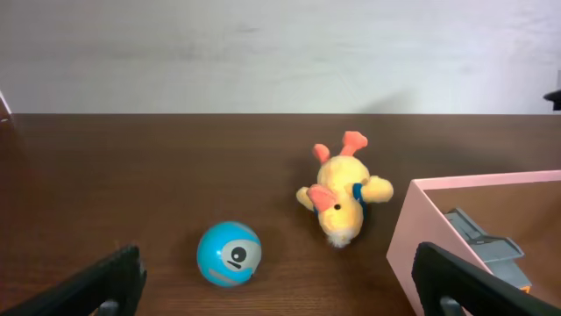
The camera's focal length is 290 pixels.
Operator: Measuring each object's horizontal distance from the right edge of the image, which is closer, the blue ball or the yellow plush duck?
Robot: The yellow plush duck
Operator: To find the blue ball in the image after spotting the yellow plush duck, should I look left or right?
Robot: Left
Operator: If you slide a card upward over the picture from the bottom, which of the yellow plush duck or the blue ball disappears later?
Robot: The yellow plush duck
